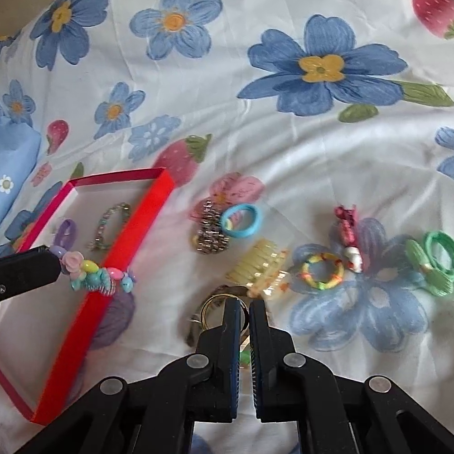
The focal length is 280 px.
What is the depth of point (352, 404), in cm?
6.4
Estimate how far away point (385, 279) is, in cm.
16.9
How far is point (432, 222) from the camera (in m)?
0.18
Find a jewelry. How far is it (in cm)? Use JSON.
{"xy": [337, 277], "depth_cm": 18.1}
